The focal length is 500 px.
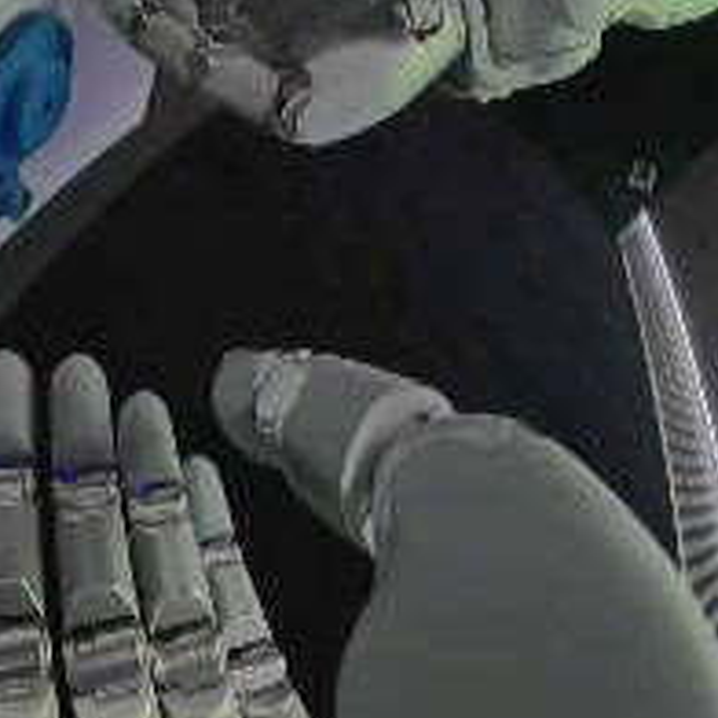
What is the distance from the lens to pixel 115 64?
0.269 m

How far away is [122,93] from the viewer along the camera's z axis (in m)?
0.299

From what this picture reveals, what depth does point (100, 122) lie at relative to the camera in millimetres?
290

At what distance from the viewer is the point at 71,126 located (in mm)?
257

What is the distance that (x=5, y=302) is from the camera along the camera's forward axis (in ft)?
0.938

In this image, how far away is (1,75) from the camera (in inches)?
6.44

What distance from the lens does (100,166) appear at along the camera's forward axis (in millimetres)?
338

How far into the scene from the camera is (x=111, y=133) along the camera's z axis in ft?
1.025

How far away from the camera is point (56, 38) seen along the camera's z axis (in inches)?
7.26
